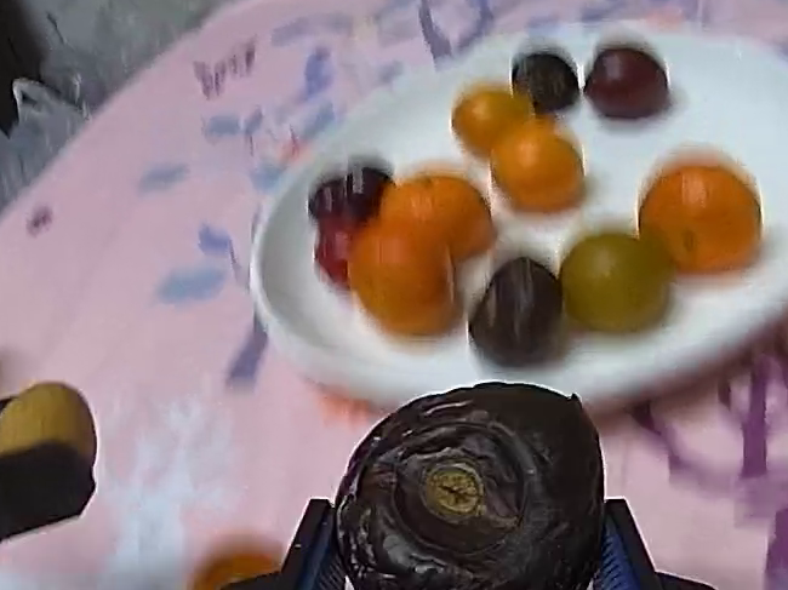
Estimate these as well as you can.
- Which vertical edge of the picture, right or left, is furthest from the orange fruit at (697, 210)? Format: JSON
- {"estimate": "left"}
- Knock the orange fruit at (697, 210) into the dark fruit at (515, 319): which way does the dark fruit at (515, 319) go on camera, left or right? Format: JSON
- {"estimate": "left"}
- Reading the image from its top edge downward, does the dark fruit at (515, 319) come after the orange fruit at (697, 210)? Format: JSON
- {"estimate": "yes"}
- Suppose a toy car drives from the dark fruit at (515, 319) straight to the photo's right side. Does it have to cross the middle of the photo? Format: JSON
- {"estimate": "no"}
